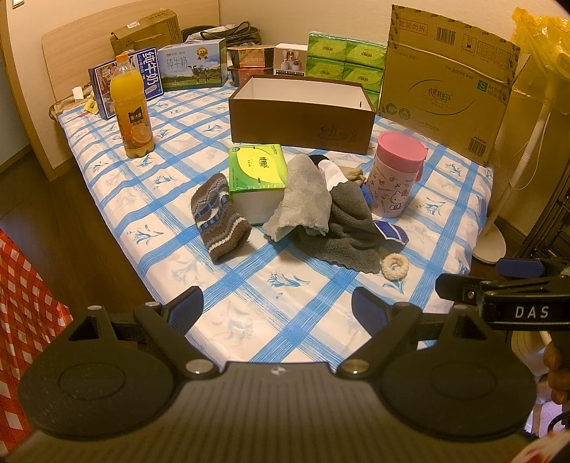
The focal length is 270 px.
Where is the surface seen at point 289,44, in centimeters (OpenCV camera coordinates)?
(4.1, -67.7, 83.0)

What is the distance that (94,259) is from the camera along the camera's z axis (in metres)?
1.013

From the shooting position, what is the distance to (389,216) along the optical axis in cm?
46.9

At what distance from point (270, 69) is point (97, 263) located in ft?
3.660

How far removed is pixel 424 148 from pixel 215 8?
2.040m

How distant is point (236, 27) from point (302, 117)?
140.2cm

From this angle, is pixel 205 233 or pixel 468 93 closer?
pixel 205 233

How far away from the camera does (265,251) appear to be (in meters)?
0.413

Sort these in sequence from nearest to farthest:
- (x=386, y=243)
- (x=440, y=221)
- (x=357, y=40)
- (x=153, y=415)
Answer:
(x=153, y=415), (x=386, y=243), (x=440, y=221), (x=357, y=40)

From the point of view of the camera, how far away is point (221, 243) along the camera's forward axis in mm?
393

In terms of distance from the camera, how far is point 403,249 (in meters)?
0.416

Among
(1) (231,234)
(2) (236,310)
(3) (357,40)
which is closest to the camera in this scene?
(2) (236,310)

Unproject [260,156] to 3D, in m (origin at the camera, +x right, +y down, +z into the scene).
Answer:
(-0.030, -0.120, 0.448)

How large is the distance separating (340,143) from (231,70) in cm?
64.1

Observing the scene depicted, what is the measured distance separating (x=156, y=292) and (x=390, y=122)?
2.638 ft

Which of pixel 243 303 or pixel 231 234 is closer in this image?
pixel 243 303

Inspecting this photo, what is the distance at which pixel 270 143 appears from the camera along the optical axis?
2.082 feet

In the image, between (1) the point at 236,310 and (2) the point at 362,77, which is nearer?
(1) the point at 236,310

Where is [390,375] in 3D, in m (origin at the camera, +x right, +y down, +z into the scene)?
(0.026, 0.035, 0.051)

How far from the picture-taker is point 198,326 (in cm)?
32.2

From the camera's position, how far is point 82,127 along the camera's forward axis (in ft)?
2.586

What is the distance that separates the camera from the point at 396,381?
4.8 centimetres

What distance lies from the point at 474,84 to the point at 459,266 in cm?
52.6
